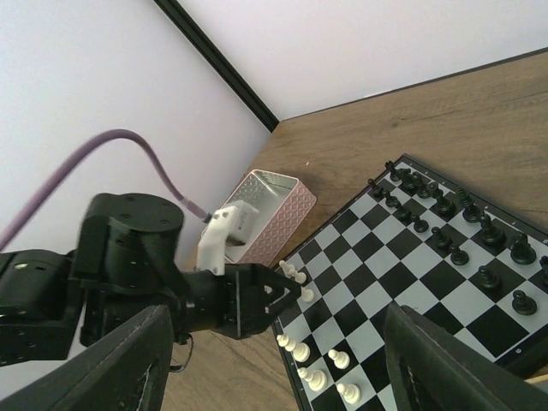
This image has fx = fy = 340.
jaw tip to the cream-white pawn at (x=317, y=378) distance (cm) = 27.2
remaining stroke from the fingertips to the board at (x=366, y=261) (cm) = 25.6
TCP lateral offset to the board at (x=366, y=261) (cm; count right as positive) = 10.5
